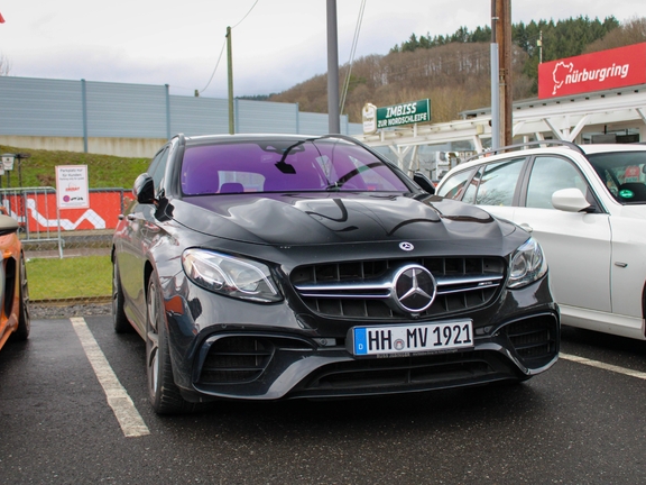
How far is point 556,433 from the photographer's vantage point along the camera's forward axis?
3.58 meters

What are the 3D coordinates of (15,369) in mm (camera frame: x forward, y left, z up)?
(5295, 2152, -890)

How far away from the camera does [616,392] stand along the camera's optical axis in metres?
4.35

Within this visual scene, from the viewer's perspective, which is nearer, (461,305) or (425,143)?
(461,305)

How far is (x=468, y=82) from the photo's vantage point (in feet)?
238

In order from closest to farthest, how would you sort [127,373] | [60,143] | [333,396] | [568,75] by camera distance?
[333,396], [127,373], [568,75], [60,143]

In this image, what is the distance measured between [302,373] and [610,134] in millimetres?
24585

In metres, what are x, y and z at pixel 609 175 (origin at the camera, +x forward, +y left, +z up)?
(5.82, -2.18, 0.51)

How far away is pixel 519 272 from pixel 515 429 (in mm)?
756

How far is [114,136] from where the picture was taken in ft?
175

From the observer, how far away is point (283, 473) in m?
3.11

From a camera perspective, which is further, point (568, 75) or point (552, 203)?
point (568, 75)

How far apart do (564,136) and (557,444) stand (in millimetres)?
21895

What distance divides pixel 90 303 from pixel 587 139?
23.7 m

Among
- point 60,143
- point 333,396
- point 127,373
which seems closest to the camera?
point 333,396

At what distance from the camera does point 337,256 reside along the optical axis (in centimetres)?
339

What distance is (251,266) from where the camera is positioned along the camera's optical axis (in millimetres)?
3405

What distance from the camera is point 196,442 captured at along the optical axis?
139 inches

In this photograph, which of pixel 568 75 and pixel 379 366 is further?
pixel 568 75

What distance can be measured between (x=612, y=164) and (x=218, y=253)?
3718mm

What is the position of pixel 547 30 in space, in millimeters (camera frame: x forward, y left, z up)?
(78215, -23028, 21653)

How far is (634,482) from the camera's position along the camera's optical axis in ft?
9.68

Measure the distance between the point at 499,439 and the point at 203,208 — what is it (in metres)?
1.90
